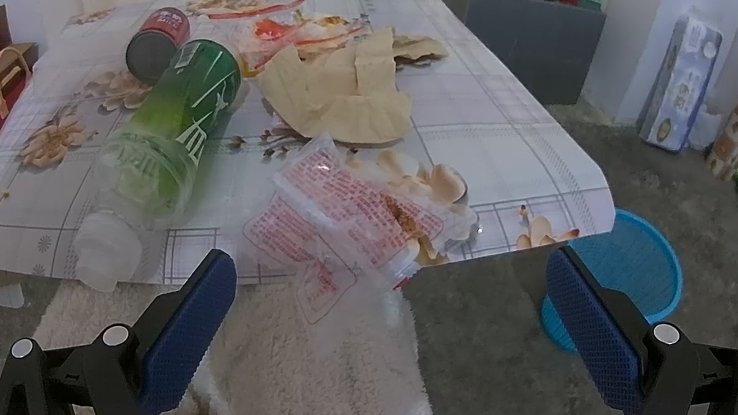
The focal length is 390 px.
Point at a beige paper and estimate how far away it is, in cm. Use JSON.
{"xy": [343, 95], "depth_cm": 30.1}
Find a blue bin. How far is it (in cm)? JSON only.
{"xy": [633, 261], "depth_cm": 61.0}
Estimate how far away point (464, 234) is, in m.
0.253
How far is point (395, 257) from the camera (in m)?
0.194
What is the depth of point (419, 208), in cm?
22.5
